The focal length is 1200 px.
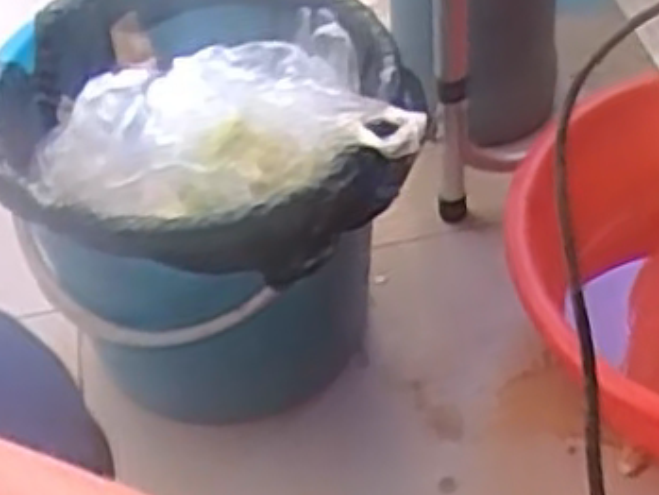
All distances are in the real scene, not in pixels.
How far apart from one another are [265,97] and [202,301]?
5.41 inches

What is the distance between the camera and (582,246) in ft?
3.300

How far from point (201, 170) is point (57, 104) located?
16.4 centimetres

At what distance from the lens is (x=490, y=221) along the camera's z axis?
101.8 cm

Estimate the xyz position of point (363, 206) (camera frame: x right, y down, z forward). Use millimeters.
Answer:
(22, -26, 765)

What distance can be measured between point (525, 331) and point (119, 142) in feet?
1.275

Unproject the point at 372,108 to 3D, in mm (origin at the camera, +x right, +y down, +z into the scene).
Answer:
(27, -88, 754)

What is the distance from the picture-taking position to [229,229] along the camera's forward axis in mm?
744

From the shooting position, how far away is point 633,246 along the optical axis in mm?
1013

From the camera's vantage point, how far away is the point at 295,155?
0.808 meters

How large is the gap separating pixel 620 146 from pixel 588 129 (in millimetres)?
34

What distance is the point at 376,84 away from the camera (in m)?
0.797

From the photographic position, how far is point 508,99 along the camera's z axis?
1.066 metres

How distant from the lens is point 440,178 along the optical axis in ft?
3.314

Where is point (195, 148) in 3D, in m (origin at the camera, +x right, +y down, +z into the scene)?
(-0.086, -0.064, 0.783)

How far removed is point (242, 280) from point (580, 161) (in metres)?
0.334

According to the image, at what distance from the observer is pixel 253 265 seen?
761mm

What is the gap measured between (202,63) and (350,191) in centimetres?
15.6
